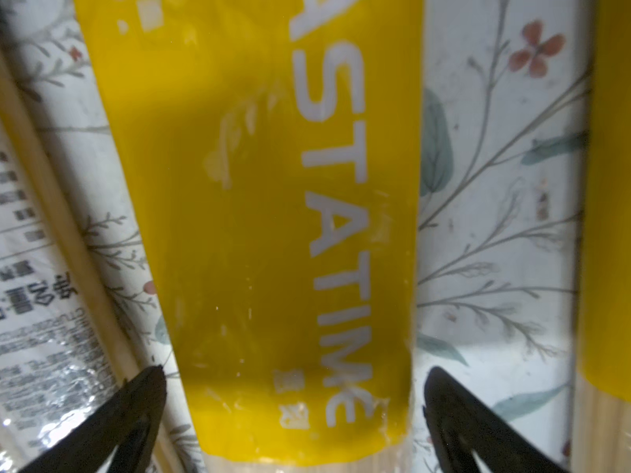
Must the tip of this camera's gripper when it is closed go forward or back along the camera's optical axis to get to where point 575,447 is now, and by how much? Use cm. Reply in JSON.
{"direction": "forward", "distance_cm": 2.8}

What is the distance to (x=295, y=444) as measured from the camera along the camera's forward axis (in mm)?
85

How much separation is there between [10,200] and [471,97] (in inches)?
5.49

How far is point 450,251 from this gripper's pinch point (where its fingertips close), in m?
0.071

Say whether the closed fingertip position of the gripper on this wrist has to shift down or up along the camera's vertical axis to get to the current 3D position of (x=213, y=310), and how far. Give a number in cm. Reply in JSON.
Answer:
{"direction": "up", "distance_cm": 2.9}

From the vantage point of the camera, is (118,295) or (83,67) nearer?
(83,67)

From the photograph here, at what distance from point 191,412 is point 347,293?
0.064m

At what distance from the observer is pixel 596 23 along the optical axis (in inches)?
3.08

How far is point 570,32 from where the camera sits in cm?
7.9

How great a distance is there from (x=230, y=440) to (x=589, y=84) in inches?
5.87

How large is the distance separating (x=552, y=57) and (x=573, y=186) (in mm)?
38

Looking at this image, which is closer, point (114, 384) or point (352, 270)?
point (352, 270)

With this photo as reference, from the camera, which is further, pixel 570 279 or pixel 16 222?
pixel 570 279

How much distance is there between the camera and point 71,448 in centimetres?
5.7

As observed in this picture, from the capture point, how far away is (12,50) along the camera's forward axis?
0.073 meters

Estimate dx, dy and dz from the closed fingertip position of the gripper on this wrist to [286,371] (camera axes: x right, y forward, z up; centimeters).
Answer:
(0.0, -1.7, 1.1)

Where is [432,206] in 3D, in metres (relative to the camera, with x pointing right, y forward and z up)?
(0.039, 0.093, 0.010)

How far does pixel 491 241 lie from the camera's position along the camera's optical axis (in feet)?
0.317

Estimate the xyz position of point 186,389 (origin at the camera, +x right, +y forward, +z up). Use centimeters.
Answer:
(-4.1, 8.2, -4.5)

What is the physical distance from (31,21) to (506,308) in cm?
18.1

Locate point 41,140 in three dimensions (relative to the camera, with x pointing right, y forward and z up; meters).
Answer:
(-0.093, 0.082, 0.031)

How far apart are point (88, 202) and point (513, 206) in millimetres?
147

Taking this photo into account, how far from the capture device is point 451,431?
0.086 meters

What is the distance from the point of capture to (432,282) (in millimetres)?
101

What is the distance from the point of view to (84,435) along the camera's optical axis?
0.061 m
